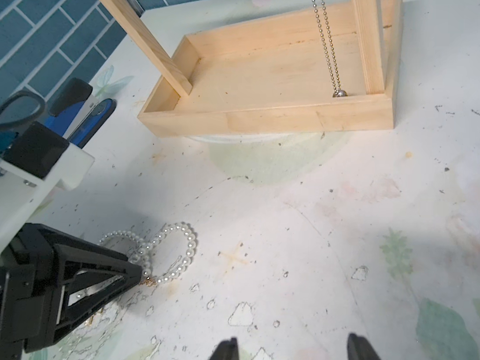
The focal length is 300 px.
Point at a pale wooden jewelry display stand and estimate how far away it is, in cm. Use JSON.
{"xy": [243, 79], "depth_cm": 40.1}
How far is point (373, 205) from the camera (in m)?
0.25
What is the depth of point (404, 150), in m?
0.27
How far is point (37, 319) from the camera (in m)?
0.20
